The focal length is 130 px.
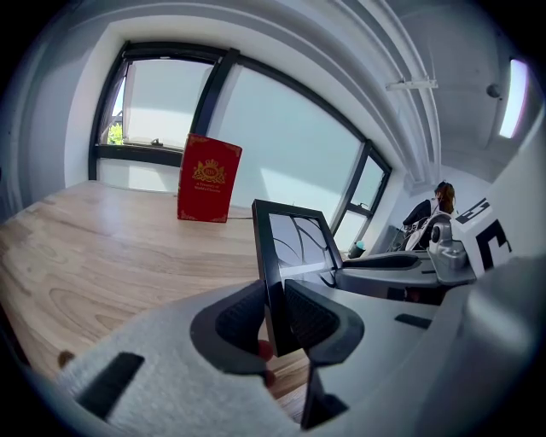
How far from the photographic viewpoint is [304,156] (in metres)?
1.146

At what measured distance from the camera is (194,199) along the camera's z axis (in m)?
0.375

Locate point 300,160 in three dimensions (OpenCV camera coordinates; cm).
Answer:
(26.7, -54.7, 115.1)

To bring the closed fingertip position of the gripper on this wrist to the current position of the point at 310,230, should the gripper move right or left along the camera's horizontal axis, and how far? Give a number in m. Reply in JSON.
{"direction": "right", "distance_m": 0.039}

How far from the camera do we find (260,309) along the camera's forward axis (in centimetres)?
9.6

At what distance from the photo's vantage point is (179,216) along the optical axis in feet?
1.214

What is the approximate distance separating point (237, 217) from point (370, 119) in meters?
1.449

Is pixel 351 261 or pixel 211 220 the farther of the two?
pixel 211 220

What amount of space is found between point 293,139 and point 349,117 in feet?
2.250

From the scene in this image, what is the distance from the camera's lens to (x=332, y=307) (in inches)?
2.35

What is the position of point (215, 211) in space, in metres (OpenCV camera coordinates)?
(-0.198, -0.021, 0.422)

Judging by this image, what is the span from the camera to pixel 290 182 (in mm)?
1215

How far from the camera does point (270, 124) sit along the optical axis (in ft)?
3.018

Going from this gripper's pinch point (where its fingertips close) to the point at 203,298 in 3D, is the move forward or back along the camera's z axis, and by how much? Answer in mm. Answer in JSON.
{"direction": "back", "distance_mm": 42}

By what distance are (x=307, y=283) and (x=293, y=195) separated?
123.3cm

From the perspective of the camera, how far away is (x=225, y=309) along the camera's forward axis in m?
0.061

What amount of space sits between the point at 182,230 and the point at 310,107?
136.7cm

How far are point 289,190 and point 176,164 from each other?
990 millimetres

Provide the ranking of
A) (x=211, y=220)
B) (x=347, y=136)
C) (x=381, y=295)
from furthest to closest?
(x=347, y=136)
(x=211, y=220)
(x=381, y=295)

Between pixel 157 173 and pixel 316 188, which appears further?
pixel 316 188

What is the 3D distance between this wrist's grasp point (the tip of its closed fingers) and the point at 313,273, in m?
0.045

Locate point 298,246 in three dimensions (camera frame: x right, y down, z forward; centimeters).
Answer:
(2.9, 3.3, 14.1)

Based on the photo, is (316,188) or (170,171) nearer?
(170,171)

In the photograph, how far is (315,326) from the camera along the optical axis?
0.218 feet

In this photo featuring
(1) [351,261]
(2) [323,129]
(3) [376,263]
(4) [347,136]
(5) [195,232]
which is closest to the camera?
(3) [376,263]

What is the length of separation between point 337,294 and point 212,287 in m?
0.224

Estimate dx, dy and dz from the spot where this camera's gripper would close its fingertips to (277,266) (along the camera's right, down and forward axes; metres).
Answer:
(-0.003, -0.005, 0.010)
